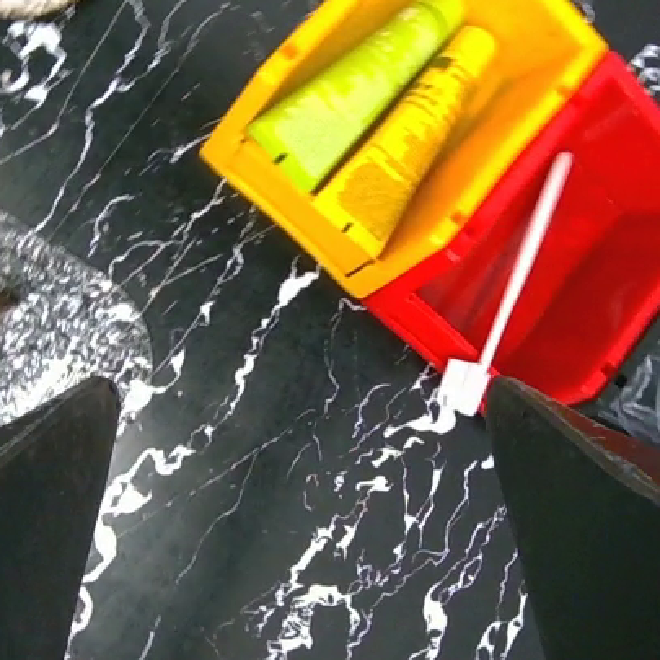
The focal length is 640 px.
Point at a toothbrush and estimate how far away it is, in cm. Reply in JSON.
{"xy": [465, 380], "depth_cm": 35.6}
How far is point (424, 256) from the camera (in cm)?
32.5
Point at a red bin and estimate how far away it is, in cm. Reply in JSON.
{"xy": [642, 212], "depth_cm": 40.6}
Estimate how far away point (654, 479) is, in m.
0.086
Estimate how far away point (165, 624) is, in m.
0.382
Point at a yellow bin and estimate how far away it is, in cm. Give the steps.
Location: (550, 49)
Opposite edges: (318, 8), (499, 173)
Apparent size = sqrt((499 - 318)**2 + (173 - 8)**2) = 245 px
True size ~ 11.9 cm
Distance = focal length * true size / apparent size = 640 * 11.9 / 245 = 31.1 cm
